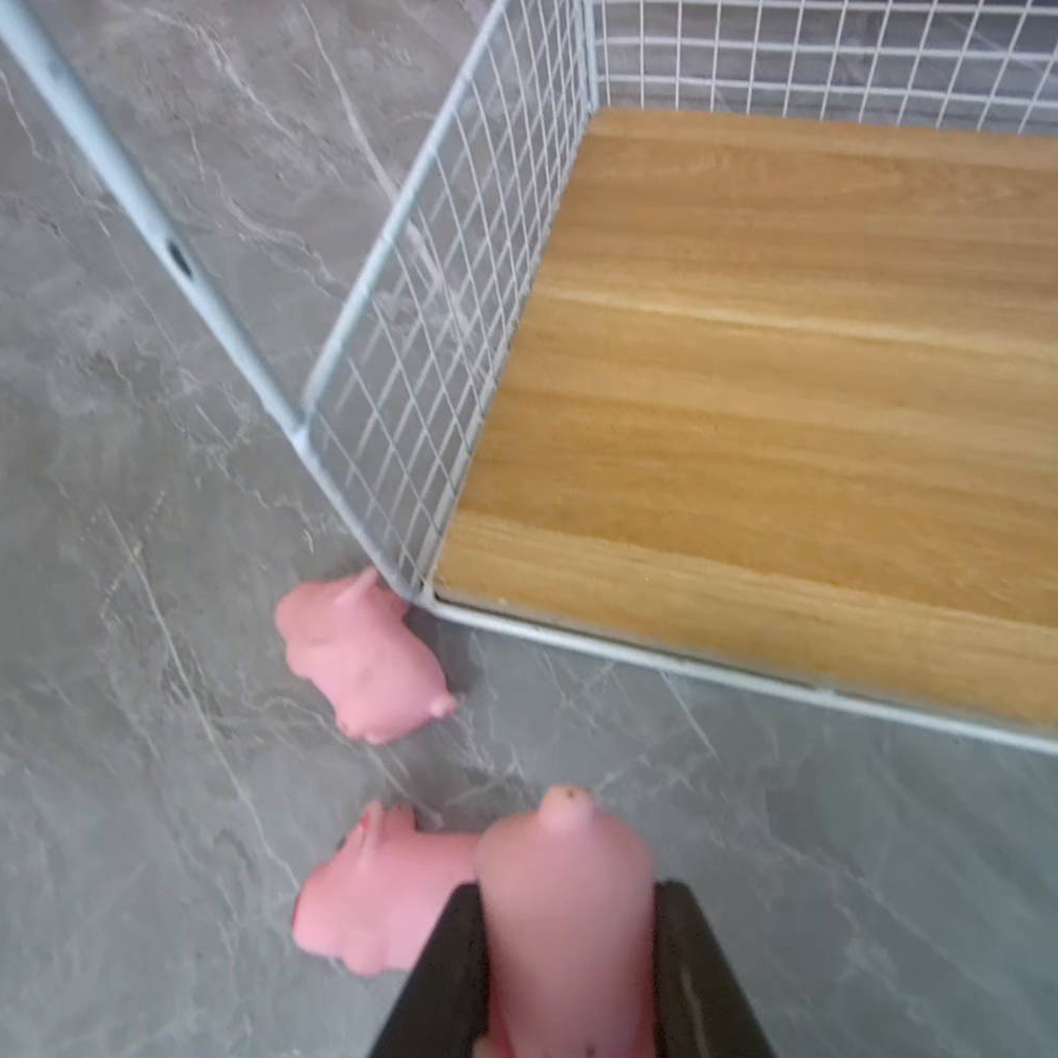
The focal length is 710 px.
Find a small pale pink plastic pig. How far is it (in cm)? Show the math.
Location: (352, 645)
Edges: (318, 582), (402, 735)
Size in pixels = √((402 - 318)² + (735 - 582)²) = 175 px
Real size ≈ 4.0 cm
Distance from the camera = focal length · real size / size in pixels = 710 · 4.0 / 175 = 16.2 cm
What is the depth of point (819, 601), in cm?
17.6
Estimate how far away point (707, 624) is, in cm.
17.7
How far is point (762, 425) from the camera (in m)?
0.199
